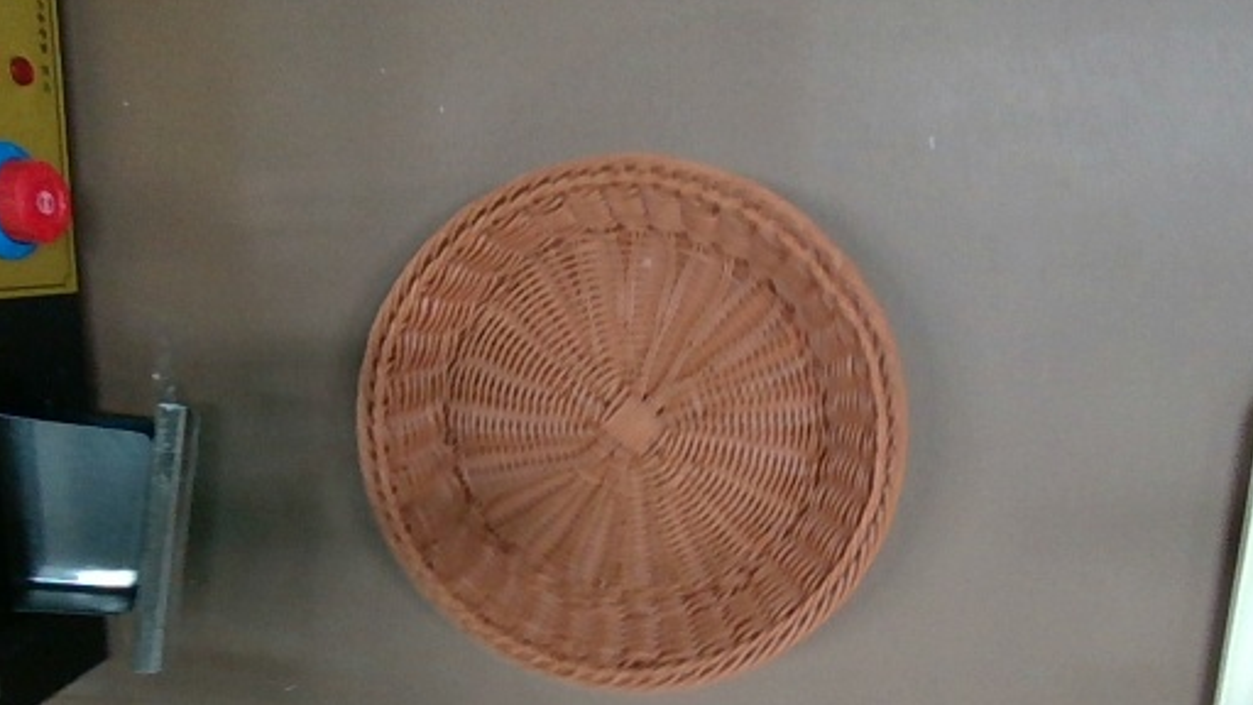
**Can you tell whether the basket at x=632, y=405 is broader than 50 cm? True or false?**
false

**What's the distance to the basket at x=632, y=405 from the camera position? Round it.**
~0.54 m

